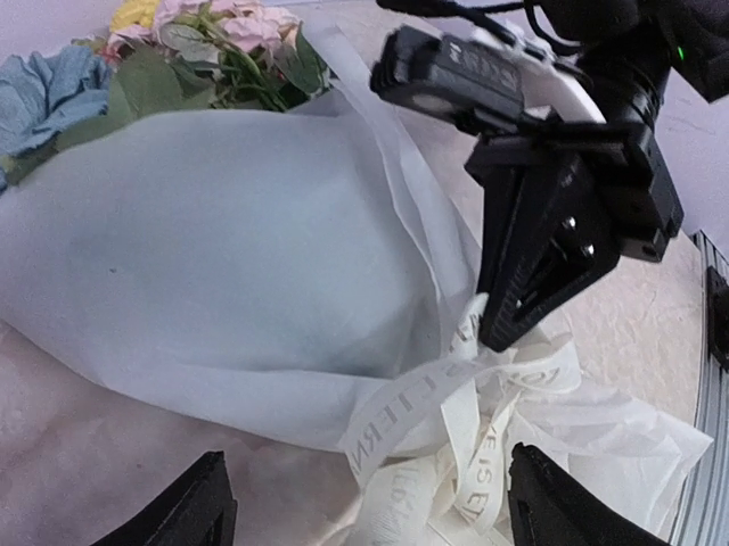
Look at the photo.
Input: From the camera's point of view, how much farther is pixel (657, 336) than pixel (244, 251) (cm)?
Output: 15.3 cm
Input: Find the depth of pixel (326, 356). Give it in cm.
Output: 18.0 cm
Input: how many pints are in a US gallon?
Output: There are 8 US pints in a US gallon.
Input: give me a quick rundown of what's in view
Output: A bouquet wrapped in pale translucent paper lies on a light surface, with pink, yellow and blue blooms and green leaves at the top. A black robotic gripper is reaching in from the upper right to the ribbon tied around the wrapping. Two dark fingertips also poke in at the bottom edge.
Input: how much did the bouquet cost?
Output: Can't tell from a photo.
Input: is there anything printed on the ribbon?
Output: Yes, it has pale grey capital letters printed along it.
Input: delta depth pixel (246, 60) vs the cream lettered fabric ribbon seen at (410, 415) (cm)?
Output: 12.8 cm
